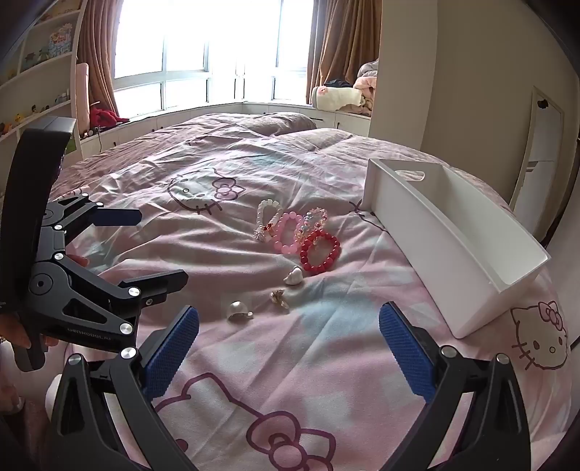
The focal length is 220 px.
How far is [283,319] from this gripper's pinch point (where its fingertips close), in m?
0.108

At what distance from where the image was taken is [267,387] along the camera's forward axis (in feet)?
0.527

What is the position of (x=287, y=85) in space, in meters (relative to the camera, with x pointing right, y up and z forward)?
(-0.029, 1.944, 2.288)

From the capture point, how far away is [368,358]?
0.181 m

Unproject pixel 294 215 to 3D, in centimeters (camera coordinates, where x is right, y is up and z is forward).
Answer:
(0.7, 4.2, 36.7)

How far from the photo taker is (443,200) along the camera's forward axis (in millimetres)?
361

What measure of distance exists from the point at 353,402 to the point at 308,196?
33.2 centimetres

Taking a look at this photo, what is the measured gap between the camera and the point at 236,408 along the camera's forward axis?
141 mm

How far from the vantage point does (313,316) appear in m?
0.228

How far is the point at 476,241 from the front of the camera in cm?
28.4

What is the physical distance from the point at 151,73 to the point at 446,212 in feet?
8.682

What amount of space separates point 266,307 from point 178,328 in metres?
0.164

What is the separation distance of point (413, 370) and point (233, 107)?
252.4 cm

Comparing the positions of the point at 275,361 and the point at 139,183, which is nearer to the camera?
the point at 275,361

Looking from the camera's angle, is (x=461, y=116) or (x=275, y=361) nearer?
(x=275, y=361)

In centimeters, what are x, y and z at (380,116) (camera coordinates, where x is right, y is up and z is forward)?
(61.0, 84.7, 124.9)

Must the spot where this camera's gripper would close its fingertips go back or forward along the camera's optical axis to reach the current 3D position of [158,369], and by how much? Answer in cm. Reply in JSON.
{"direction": "back", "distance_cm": 6.5}

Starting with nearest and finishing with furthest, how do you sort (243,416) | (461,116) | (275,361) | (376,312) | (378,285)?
(243,416) < (275,361) < (376,312) < (378,285) < (461,116)

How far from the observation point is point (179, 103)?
200.5cm

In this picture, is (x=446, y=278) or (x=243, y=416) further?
(x=446, y=278)

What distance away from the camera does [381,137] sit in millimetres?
1326

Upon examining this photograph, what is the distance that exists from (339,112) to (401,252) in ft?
5.824

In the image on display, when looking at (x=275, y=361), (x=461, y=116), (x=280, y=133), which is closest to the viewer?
(x=275, y=361)

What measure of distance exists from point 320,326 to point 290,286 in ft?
0.223

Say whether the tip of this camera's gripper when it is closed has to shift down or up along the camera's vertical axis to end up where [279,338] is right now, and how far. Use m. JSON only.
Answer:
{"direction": "down", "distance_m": 0.059}

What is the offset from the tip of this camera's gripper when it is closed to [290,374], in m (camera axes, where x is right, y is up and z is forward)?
(-0.001, -0.081, 0.043)

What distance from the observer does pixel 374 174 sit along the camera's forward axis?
1.144 feet
